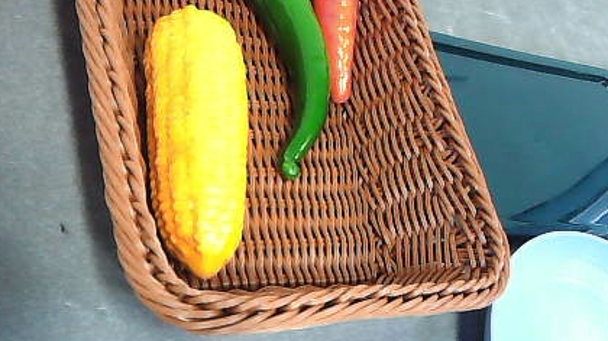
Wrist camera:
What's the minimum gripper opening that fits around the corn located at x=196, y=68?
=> 4.4 cm
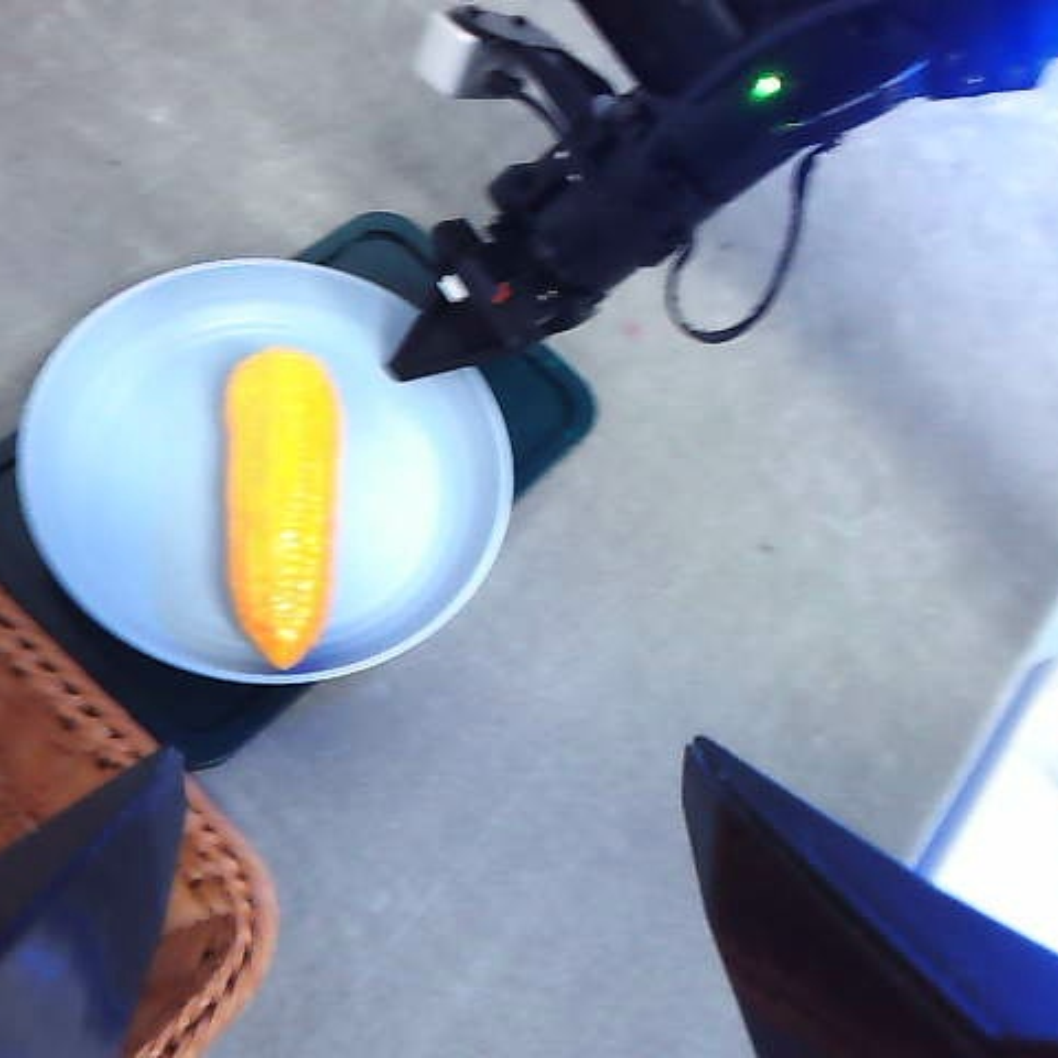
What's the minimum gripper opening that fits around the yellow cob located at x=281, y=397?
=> 4.3 cm
